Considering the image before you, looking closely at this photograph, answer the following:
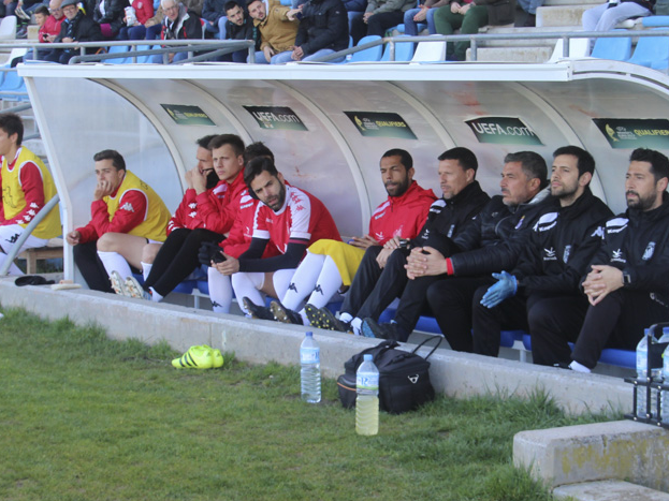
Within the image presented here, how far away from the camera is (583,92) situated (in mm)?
6239

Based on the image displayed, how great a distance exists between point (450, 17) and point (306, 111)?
4215 mm

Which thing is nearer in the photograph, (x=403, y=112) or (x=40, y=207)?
(x=403, y=112)

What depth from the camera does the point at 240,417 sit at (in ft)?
18.4

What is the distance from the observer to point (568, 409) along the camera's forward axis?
5.24 m

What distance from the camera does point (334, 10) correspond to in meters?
12.4

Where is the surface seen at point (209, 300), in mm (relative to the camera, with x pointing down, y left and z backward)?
(388, 957, -8780)

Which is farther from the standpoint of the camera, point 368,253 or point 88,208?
point 88,208

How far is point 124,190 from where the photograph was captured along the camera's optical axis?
8.85 metres

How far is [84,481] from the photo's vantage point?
4626 mm

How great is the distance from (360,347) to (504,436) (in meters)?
1.28

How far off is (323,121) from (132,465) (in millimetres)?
3909

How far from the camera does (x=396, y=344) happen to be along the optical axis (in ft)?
19.4

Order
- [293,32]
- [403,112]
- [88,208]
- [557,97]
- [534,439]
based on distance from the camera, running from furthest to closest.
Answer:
[293,32] → [88,208] → [403,112] → [557,97] → [534,439]

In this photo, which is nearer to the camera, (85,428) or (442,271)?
(85,428)

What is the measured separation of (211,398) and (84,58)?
5.04 metres

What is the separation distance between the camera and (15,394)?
6.03 metres

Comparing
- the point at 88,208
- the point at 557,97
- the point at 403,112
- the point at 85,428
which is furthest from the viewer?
the point at 88,208

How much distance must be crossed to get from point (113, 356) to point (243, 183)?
6.29 feet

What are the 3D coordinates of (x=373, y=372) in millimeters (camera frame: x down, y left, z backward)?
(586, -185, -5490)

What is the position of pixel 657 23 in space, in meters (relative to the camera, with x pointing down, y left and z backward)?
(-2.03, -2.88, -10.22)

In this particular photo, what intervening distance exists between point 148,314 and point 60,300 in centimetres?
98

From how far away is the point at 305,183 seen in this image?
879 cm
